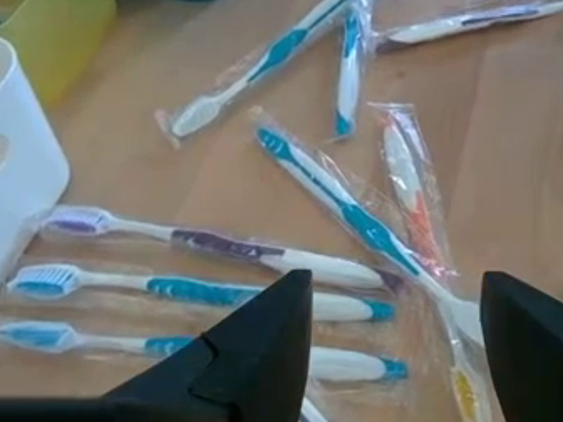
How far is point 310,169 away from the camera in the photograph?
0.985ft

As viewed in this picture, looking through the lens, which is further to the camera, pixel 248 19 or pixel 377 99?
pixel 248 19

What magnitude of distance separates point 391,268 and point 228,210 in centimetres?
9.3

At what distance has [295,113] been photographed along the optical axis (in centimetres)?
33.2

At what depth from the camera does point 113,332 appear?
26.5cm

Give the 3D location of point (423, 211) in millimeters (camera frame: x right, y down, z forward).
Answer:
(75, 0, 280)

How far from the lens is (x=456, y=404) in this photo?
23.0cm

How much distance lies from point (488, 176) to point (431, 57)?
0.101m

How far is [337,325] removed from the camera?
0.255 meters

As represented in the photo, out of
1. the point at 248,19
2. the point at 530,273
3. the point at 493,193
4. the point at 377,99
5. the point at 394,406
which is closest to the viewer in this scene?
the point at 394,406

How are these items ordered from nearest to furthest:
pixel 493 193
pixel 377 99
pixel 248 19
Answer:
pixel 493 193, pixel 377 99, pixel 248 19

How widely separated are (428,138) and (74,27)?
0.752 feet

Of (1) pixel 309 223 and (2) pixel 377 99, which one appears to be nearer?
(1) pixel 309 223

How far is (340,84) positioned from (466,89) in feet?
0.263

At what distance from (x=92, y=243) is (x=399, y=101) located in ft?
0.635

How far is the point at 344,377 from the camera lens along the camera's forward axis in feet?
0.783

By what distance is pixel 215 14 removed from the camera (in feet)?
1.285

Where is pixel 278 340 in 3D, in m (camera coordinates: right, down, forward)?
(0.000, 0.018, 0.077)

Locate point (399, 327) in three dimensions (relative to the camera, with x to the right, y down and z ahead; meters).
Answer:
(0.056, 0.055, 0.252)

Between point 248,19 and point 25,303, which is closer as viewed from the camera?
point 25,303

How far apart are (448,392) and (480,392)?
0.045 feet

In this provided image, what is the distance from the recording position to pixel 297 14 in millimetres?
385

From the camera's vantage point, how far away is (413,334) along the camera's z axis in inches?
9.80
